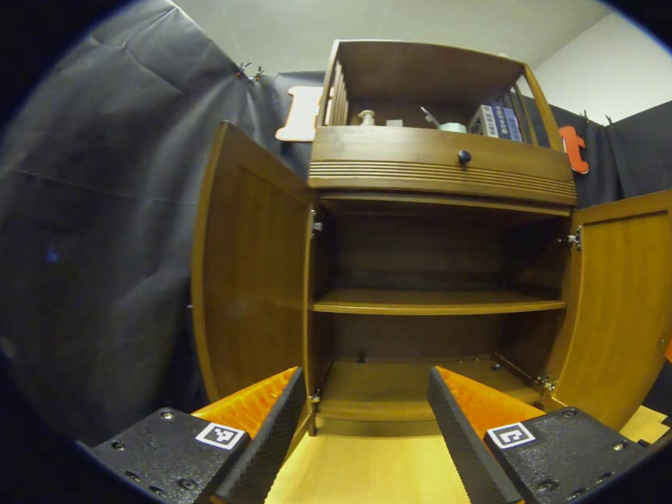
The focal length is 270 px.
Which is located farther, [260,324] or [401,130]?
[401,130]

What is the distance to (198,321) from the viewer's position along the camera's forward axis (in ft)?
0.606

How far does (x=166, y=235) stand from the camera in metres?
0.565

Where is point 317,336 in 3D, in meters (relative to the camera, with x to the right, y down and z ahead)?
(-0.043, 0.200, 0.526)

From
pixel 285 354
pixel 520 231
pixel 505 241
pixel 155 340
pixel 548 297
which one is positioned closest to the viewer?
pixel 285 354

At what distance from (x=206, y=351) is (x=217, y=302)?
49mm

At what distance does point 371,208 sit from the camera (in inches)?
21.20

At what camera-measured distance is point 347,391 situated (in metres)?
0.573

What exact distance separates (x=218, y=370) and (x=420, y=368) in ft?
2.237

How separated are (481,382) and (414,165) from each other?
63.5 centimetres

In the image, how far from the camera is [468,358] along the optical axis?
28.52 inches

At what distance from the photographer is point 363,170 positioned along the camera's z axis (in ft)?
1.405

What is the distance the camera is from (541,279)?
48.1cm

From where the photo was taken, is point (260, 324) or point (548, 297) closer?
point (260, 324)

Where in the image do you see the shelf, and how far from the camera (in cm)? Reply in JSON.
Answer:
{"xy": [437, 304], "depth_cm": 45.5}

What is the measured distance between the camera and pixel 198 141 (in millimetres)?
650

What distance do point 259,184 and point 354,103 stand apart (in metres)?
0.723

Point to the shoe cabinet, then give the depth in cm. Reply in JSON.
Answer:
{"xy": [437, 167], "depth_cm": 41.1}

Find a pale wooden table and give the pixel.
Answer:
(368, 478)

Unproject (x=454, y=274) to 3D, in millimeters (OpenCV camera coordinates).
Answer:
(356, 79, 734)
